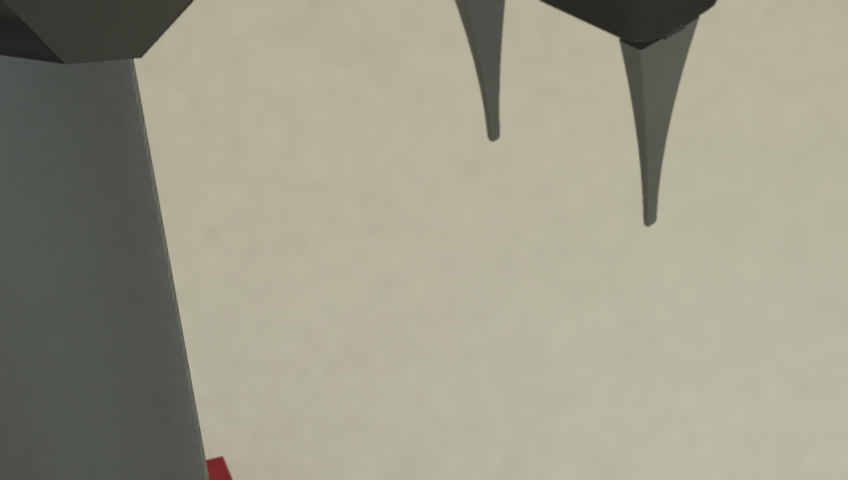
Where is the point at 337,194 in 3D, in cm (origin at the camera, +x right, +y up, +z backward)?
(-4.9, 2.6, -101.6)

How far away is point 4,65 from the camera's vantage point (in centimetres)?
23.9

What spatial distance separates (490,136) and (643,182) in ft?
0.325

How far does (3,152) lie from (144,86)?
0.894 meters

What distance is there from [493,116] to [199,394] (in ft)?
0.658

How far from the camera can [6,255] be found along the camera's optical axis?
254 mm

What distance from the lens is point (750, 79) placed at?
1118 mm

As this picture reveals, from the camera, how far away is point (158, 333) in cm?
29.3

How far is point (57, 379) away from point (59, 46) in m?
0.075

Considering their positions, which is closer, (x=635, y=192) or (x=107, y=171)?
(x=107, y=171)

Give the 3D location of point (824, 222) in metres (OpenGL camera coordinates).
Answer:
(0.221, 0.010, -0.981)

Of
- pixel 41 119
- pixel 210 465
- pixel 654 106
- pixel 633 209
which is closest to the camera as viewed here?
pixel 41 119

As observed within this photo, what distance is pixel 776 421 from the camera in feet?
2.760

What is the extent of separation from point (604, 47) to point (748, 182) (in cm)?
18.1

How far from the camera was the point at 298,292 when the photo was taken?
36.90 inches

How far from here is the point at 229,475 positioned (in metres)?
0.778

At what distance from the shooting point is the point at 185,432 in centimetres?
31.1

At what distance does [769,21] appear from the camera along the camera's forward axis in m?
1.183

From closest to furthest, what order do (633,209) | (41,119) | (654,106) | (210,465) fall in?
(41,119), (654,106), (210,465), (633,209)

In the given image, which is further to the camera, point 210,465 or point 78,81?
point 210,465

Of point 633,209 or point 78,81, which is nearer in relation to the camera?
point 78,81

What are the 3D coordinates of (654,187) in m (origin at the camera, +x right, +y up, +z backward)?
(0.097, 0.022, -0.750)

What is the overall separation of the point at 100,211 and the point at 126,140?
1.2 centimetres
